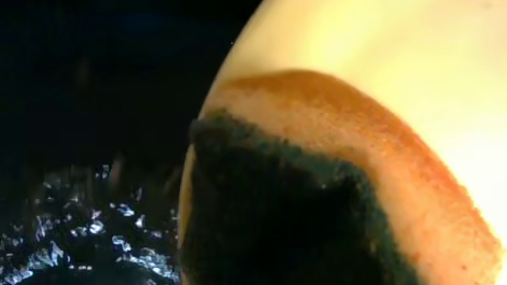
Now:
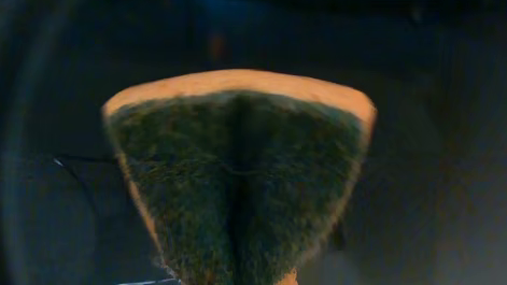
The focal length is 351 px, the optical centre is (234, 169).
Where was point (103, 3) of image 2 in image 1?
out of view
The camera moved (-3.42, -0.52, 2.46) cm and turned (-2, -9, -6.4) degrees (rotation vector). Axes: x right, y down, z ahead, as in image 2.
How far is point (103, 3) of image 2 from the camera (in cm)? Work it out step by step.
Same point in image 1: out of view, so can't triangulate
Estimated depth ~ 15.6 cm
